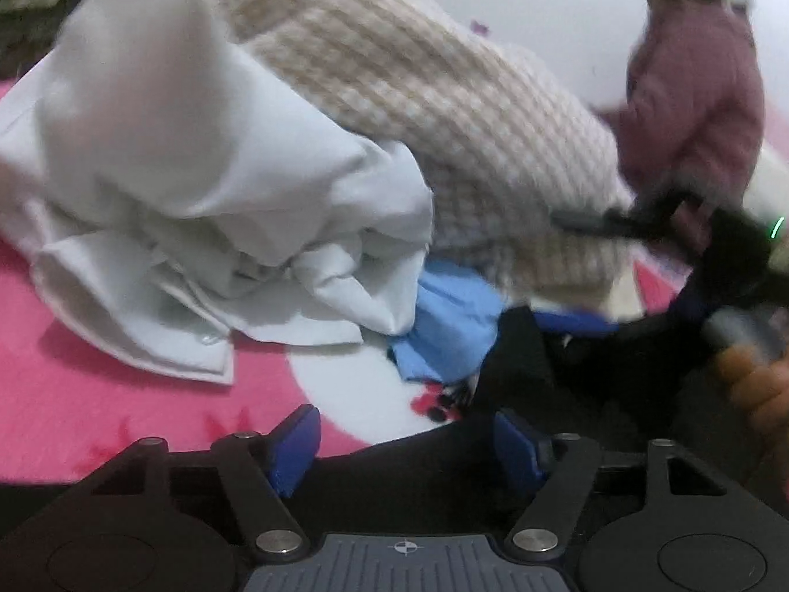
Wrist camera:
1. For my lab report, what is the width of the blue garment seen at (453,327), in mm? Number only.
42
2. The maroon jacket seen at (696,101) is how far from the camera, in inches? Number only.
21.7
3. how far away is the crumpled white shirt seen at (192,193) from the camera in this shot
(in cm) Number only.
13.4
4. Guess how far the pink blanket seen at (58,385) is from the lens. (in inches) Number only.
4.9
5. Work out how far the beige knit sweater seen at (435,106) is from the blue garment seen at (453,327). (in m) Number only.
0.109
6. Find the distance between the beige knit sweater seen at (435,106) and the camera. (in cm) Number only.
19.5
